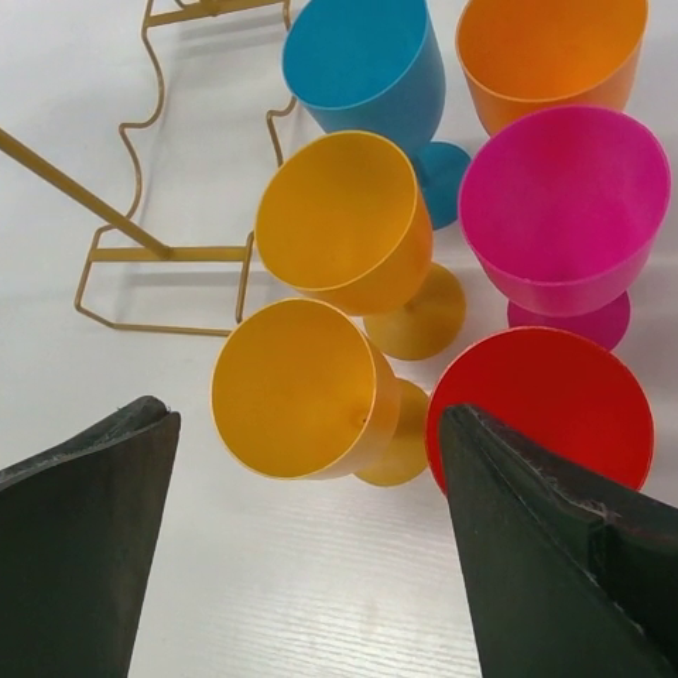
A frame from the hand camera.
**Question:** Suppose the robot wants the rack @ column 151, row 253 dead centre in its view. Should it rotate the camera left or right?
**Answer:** Left

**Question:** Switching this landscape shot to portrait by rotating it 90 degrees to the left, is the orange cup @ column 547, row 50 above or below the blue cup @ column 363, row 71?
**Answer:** Above

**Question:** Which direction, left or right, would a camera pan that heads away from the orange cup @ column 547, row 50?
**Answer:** Left

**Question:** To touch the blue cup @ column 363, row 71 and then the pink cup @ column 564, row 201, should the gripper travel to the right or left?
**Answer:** Right

